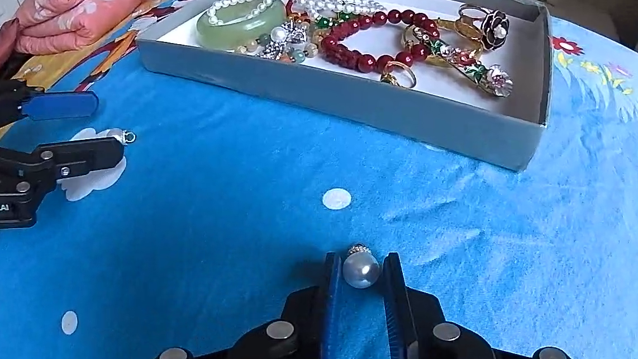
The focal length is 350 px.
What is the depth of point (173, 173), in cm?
16.7
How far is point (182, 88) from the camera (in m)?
0.22
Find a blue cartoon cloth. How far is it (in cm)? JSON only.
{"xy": [619, 251], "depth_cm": 12.8}
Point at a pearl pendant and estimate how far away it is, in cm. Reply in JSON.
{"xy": [361, 269], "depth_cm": 12.1}
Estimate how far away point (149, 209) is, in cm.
15.3
